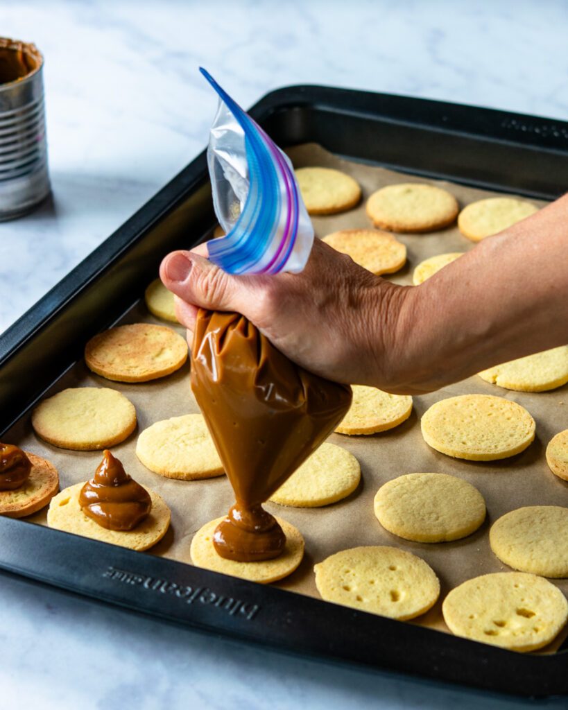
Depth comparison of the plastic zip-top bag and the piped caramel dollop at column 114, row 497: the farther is the piped caramel dollop.
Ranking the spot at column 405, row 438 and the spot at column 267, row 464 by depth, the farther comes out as the spot at column 405, row 438.
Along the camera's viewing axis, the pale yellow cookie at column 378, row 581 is 853 mm out.
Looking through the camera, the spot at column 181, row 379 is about 1029 mm away.
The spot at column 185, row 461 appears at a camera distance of 937 mm.
